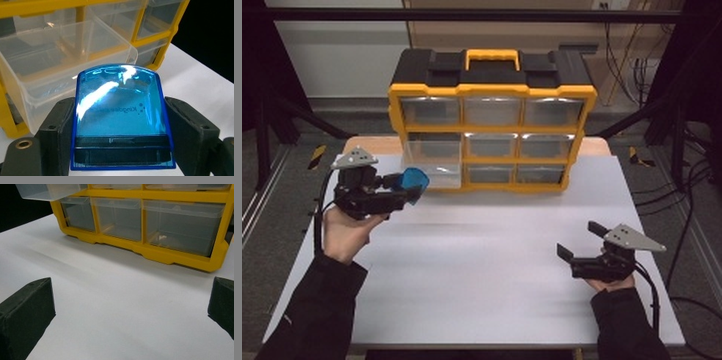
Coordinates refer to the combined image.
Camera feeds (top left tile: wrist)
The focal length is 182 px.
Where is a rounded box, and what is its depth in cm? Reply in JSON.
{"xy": [120, 113], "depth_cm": 9.1}
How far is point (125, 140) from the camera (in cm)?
8.5
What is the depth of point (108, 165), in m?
0.080
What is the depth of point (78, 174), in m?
0.287
